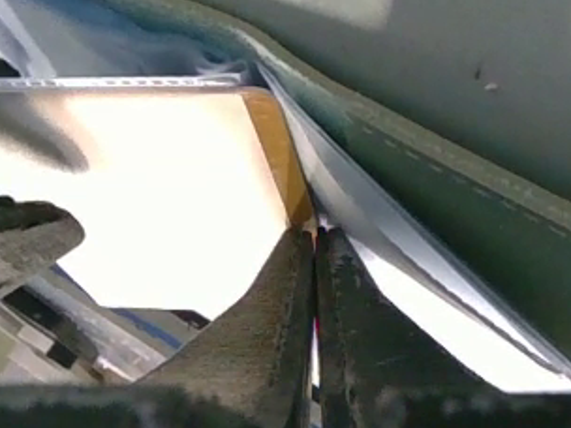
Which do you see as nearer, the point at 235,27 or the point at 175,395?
the point at 175,395

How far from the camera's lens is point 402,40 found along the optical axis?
89 mm

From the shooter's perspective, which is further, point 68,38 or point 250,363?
point 68,38

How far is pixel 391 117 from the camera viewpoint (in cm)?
10.1

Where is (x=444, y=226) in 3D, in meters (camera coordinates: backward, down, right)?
(-0.114, 0.002, 0.022)

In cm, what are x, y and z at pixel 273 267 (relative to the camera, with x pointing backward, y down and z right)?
(-12.0, 0.8, -0.2)

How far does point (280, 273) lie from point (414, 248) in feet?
0.06

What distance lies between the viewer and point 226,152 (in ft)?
0.41

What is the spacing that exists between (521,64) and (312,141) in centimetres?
3.6

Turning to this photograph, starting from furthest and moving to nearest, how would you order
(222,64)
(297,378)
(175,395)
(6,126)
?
(6,126)
(222,64)
(297,378)
(175,395)

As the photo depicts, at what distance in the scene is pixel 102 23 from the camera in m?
0.12

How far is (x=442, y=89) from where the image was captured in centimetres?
9.3

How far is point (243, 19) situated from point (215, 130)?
0.02 meters

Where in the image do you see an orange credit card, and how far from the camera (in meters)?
[273, 139], 0.120 meters

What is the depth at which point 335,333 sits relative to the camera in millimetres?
95

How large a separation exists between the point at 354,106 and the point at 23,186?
0.253ft

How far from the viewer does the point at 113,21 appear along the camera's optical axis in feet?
0.38

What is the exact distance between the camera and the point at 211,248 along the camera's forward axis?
0.516 feet
